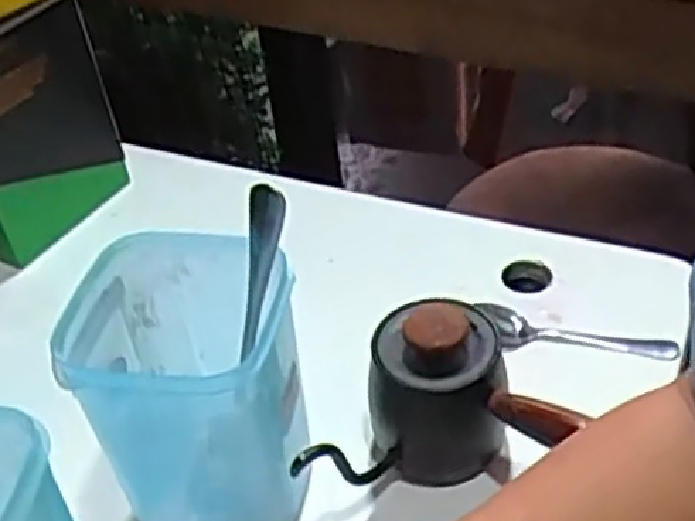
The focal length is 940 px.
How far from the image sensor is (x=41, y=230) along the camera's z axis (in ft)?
2.31

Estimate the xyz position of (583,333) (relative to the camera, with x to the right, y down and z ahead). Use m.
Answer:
(0.159, 0.049, 0.617)

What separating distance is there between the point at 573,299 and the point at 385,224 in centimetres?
15.8

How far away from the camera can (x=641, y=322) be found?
0.61m

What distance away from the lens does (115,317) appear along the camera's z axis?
0.49 meters

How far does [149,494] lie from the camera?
0.49 meters

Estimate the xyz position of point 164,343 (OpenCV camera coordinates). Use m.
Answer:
(-0.096, 0.045, 0.522)

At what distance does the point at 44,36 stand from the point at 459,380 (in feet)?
1.18

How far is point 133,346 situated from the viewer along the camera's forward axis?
51.2 cm

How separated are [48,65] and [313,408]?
0.953 ft

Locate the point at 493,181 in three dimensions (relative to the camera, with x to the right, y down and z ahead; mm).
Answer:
(159, -85, 1008)

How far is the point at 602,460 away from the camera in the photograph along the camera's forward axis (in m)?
0.37

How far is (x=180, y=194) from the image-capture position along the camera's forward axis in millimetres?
798

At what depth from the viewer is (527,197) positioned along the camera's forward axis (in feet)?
3.24

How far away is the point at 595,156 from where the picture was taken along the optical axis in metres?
1.04
